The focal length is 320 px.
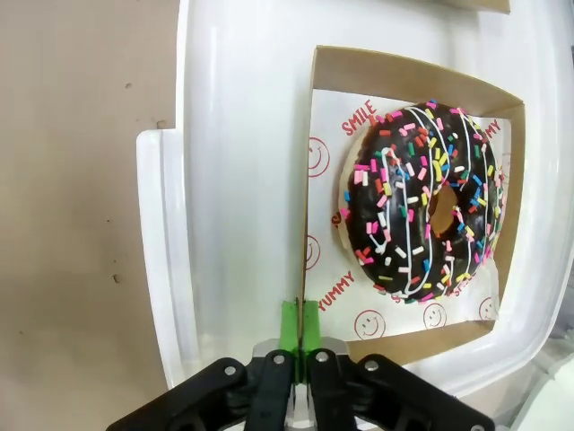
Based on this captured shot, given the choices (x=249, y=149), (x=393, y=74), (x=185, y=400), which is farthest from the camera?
(x=249, y=149)

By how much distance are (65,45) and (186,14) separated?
0.227 feet

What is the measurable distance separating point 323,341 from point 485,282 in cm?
11.1

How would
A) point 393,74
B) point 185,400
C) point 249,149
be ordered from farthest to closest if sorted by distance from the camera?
point 249,149 → point 393,74 → point 185,400

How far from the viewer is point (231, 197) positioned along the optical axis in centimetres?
14.6

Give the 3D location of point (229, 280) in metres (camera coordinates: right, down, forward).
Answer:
(-0.029, 0.029, 0.156)

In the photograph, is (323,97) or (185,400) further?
(323,97)

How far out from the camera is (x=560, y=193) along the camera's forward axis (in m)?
0.195

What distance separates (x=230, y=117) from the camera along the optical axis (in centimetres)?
13.6

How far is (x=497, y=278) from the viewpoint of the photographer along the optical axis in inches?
6.20

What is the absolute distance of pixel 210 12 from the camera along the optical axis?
121mm

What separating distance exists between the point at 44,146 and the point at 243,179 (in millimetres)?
104

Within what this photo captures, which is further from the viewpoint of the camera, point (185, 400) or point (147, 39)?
point (147, 39)

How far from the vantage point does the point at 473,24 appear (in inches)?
5.99

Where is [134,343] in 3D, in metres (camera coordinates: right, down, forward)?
(-0.086, 0.068, 0.159)

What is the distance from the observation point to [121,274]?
0.149 metres

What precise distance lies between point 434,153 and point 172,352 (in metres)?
0.141

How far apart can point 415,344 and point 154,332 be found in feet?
0.459

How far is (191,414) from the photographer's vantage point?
0.251 ft

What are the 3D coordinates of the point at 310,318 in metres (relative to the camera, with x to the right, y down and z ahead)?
(0.009, 0.038, 0.125)

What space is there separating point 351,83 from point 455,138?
4.9 centimetres

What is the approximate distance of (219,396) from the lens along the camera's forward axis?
0.085 metres

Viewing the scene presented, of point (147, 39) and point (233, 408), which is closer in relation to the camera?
point (233, 408)
